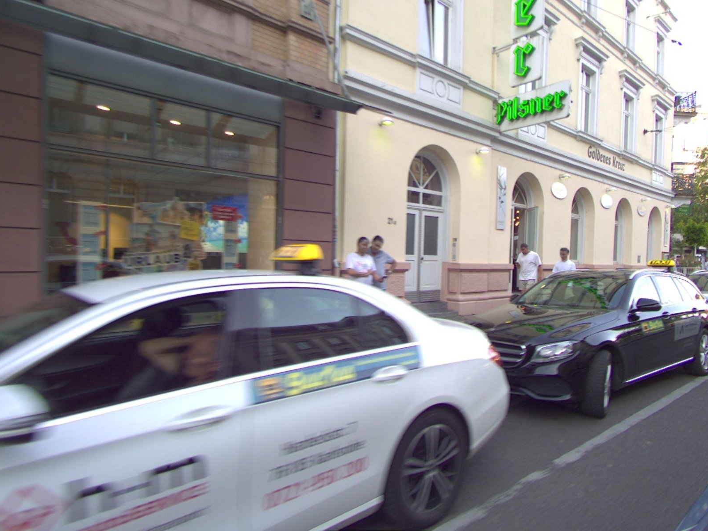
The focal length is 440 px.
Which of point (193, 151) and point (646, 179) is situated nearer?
point (193, 151)

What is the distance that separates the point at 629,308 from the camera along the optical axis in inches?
192

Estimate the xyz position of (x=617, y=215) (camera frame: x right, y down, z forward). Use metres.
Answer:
(9.91, -1.81, 16.04)

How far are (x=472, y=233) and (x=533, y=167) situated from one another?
3.53 meters

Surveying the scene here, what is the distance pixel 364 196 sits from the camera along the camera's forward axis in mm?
8551

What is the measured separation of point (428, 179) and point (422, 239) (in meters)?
2.45

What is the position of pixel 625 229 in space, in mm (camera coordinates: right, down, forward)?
(11080, -1406, 17441)

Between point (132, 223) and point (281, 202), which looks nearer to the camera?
point (132, 223)

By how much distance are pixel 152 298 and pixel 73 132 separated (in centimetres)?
721

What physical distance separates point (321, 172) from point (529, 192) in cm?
805

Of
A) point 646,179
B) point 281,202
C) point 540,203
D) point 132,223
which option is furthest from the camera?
point 646,179

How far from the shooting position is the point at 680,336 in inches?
211

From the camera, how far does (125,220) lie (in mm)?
5839

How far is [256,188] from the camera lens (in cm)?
789

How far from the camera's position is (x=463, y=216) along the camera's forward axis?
34.1 ft

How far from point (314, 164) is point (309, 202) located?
64cm

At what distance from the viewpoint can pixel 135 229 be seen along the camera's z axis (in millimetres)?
6661

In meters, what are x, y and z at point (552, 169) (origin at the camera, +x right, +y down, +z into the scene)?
(6.04, -2.81, 13.04)

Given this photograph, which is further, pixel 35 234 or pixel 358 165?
pixel 358 165

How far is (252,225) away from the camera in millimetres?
8021

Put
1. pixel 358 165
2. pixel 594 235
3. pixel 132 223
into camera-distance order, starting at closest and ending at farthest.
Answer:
pixel 132 223 < pixel 358 165 < pixel 594 235

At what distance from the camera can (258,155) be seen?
25.4 ft

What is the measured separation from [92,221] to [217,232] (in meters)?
5.07
